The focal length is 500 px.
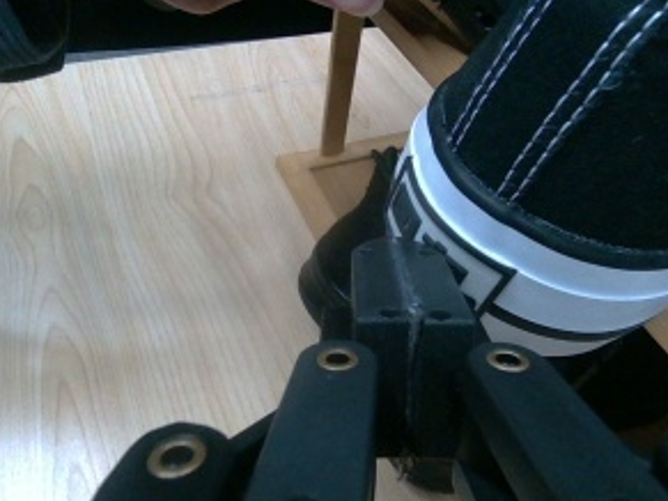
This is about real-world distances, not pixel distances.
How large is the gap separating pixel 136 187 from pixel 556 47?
0.346 meters

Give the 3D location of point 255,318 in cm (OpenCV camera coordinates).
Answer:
(-5.1, 4.4, 32.6)

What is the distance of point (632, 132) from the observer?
9.6 cm

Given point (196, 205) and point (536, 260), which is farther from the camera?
point (196, 205)

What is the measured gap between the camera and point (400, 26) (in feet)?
0.652

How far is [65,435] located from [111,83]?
31.9cm

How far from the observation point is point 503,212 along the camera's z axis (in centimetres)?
11.3

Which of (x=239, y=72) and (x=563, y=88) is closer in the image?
(x=563, y=88)

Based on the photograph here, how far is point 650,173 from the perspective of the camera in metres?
0.099

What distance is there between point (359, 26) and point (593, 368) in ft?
0.814

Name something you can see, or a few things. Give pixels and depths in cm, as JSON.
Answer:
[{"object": "sneaker", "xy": [602, 132], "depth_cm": 9.8}, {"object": "rack post", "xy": [340, 76], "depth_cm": 35.6}]

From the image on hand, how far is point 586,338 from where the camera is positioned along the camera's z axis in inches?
4.83

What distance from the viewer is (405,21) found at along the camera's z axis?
0.199m

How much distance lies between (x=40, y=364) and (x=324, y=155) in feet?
0.822

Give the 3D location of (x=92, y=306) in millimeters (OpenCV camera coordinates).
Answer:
(-152, 36, 317)

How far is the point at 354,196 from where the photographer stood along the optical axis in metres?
0.396

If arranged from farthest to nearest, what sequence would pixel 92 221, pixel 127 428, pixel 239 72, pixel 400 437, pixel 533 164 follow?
pixel 239 72 → pixel 92 221 → pixel 127 428 → pixel 533 164 → pixel 400 437

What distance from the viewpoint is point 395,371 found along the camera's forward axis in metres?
0.080
